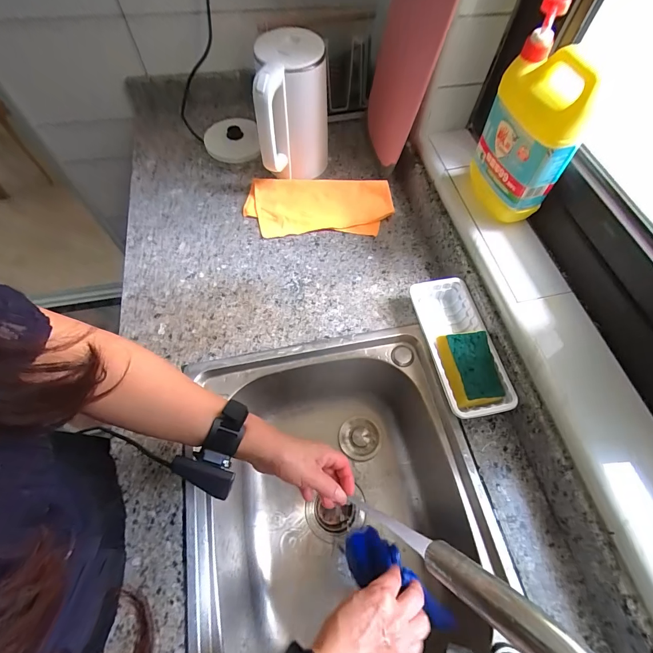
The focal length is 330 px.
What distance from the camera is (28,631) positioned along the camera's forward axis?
0.526 feet

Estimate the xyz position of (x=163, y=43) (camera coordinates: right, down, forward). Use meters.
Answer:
(-0.425, -0.737, 0.887)

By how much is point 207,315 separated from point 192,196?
0.28 meters

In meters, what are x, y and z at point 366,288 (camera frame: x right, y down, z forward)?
(0.073, -0.068, 0.604)

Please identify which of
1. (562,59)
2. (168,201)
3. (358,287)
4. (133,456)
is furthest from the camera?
(168,201)

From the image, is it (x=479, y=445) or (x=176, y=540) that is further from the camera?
(x=479, y=445)

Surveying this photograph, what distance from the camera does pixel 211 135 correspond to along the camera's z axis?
2.428 feet

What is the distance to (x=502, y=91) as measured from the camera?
0.47 meters

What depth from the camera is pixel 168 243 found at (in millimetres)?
637

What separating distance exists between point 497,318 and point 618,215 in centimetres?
19.3

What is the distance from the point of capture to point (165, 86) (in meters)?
0.76

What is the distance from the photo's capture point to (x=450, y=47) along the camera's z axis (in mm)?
541

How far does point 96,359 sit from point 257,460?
8.01 inches

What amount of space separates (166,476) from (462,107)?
834mm

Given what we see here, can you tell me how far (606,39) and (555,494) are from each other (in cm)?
66.9

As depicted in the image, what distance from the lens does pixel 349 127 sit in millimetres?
782

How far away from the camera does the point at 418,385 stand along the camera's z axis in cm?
54.0

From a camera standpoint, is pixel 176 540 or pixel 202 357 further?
pixel 202 357

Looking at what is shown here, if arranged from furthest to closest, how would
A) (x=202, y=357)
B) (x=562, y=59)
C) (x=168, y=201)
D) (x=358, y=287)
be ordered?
(x=168, y=201), (x=358, y=287), (x=202, y=357), (x=562, y=59)

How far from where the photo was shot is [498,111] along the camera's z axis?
48.1cm

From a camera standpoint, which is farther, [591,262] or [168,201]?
[168,201]

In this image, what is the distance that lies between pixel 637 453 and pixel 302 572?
0.51 metres

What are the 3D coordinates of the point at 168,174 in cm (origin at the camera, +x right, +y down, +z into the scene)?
(-33.3, -32.1, 71.8)
